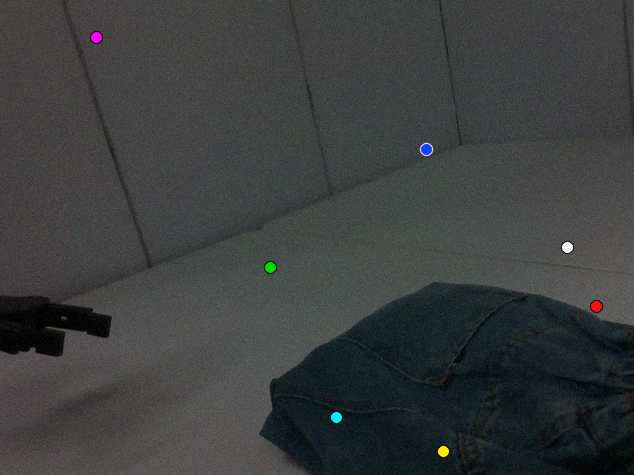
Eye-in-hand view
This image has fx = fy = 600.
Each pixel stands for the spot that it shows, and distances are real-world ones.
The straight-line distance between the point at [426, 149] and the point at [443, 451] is 1.11 m.
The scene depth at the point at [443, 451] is 0.35 m.
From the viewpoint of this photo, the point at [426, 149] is 1.40 m away.
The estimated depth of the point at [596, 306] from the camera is 0.52 m.
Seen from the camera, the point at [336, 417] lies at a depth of 0.41 m.
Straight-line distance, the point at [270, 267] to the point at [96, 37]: 0.45 m.
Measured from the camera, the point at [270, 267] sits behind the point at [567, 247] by 0.20 m.
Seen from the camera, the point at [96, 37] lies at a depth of 0.93 m.
